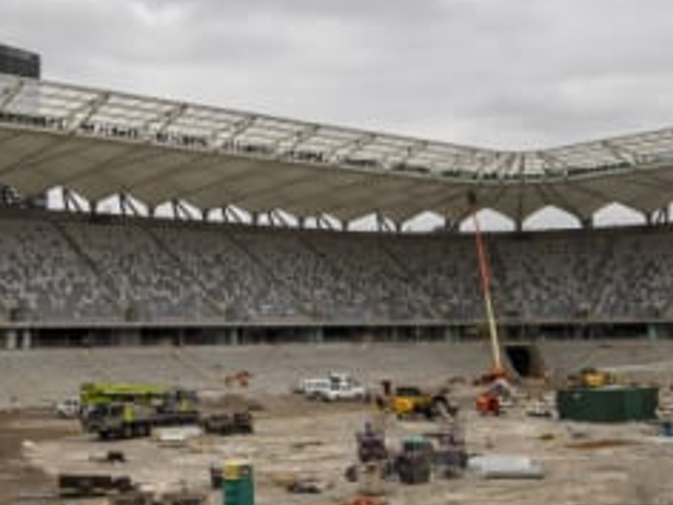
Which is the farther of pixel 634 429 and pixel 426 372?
pixel 426 372

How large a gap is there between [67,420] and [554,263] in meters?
44.2

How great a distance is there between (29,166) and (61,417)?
1391cm

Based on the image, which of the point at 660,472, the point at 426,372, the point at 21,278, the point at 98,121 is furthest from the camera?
the point at 426,372

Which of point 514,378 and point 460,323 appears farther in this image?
point 460,323

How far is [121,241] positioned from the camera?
55.4m

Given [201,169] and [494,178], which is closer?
[201,169]

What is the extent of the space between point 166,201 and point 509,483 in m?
35.7

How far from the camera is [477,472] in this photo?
23.7 metres

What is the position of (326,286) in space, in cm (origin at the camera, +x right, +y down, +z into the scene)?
(-103, 218, 6298)

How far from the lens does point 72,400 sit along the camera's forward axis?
40299mm

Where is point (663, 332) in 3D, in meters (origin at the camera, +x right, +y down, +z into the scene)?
(20.17, 4.99, 64.42)

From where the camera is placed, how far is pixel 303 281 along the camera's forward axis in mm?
62006

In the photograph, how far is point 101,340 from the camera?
50.6m

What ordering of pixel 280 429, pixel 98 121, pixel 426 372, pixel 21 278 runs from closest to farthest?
1. pixel 280 429
2. pixel 98 121
3. pixel 21 278
4. pixel 426 372

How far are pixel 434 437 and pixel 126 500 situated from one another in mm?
13772

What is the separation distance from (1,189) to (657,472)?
40.2m

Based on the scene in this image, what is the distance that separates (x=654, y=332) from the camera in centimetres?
6464

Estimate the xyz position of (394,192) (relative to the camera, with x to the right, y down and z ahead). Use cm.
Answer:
(320, -373, 5965)

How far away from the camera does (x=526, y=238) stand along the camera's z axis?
74190 millimetres

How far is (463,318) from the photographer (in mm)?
68161

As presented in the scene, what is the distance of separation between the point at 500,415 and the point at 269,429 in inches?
431

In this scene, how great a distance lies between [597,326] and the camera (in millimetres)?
67024
